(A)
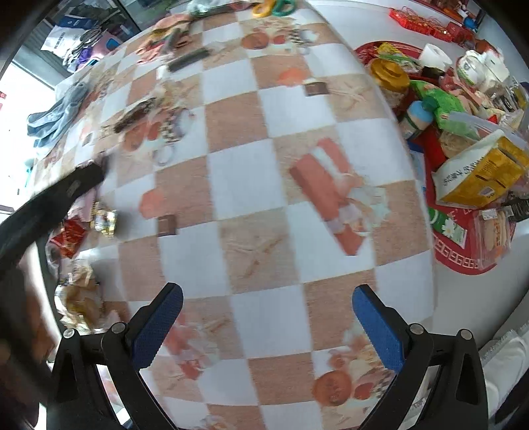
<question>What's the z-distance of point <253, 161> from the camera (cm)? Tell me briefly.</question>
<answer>19.0 cm or so.</answer>
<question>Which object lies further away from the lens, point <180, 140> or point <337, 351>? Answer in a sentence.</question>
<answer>Point <180, 140> lies farther out.</answer>
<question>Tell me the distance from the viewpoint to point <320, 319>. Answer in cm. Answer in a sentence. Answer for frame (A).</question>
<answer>Point <320, 319> sits about 16.7 cm away.</answer>
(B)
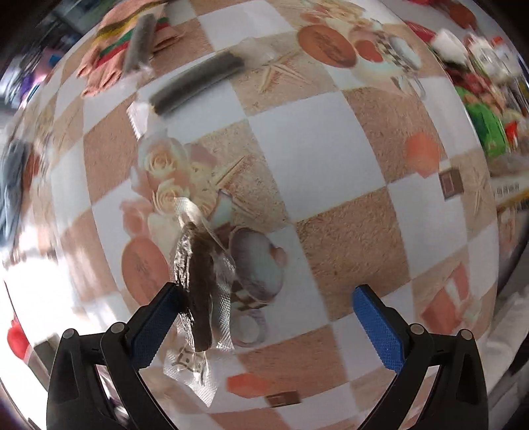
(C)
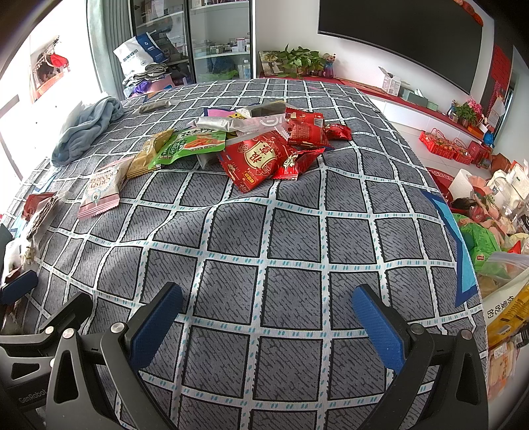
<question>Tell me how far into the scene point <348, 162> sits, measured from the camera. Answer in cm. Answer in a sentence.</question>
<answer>It's 17.9 cm away.</answer>
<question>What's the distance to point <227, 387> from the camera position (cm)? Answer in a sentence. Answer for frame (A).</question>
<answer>It's roughly 16.9 cm from the lens.</answer>
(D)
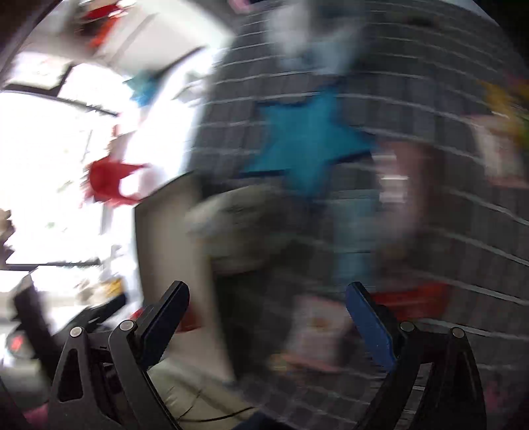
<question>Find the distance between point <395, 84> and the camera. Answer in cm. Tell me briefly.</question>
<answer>Depth: 15.4 cm.</answer>
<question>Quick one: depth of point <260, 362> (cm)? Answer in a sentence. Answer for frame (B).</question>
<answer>It's about 12.1 cm away.</answer>
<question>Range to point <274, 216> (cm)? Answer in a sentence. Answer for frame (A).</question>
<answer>That's 18.2 cm.</answer>
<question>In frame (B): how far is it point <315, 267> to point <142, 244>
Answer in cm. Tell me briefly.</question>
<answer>Roughly 11.2 cm in a straight line.</answer>
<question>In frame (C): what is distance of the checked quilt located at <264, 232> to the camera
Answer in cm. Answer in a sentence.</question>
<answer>The depth is 13.9 cm.</answer>
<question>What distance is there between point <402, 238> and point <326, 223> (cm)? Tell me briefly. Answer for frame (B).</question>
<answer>Just about 5.9 cm.</answer>
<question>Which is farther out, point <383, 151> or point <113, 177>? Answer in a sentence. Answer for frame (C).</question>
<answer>That's point <383, 151>.</answer>
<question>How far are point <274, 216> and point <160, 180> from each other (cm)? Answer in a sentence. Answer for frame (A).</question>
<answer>I get 13.5 cm.</answer>
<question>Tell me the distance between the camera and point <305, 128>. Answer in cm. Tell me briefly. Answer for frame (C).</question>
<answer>Estimated at 18.7 cm.</answer>
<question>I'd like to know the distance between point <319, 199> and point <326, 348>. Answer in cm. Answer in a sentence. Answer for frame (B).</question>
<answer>I'd say 10.3 cm.</answer>
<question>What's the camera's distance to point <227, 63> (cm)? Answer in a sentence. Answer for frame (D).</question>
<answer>It's roughly 28.1 cm from the lens.</answer>
